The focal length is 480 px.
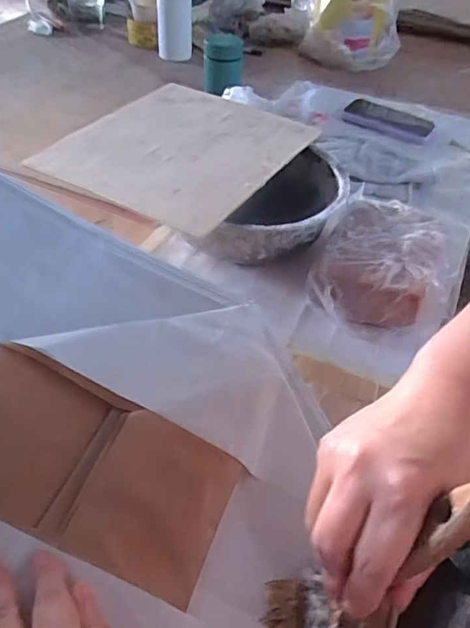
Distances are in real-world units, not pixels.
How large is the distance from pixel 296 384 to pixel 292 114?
1.778 feet

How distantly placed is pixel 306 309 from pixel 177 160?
0.737ft

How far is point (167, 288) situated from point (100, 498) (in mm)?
181

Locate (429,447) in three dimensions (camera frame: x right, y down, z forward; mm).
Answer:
(92, 63, 223)

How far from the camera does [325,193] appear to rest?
579 millimetres

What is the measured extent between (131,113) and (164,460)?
0.492m

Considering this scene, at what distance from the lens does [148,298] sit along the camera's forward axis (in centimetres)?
38.9

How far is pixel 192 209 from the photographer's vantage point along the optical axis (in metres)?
0.487

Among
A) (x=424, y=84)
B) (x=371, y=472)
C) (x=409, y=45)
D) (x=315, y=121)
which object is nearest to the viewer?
(x=371, y=472)

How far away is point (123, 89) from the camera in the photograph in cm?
87.4

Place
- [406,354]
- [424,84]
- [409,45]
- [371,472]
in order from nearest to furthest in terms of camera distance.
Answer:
[371,472]
[406,354]
[424,84]
[409,45]

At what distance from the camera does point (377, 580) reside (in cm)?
21.0

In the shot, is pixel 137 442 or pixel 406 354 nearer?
pixel 137 442

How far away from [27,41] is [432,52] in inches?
35.16

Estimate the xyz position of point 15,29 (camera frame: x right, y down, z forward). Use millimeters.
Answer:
(-466, -597, 1065)

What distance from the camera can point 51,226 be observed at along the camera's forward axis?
0.408m

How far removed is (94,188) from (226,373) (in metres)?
0.266

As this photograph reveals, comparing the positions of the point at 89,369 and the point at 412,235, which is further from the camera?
the point at 412,235

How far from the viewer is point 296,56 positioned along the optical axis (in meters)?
1.046

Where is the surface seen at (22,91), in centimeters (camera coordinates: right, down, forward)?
(-35.9, -37.3, 84.2)

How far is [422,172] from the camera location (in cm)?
69.4

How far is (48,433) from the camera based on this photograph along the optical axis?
0.301 meters

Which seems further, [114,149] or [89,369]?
[114,149]
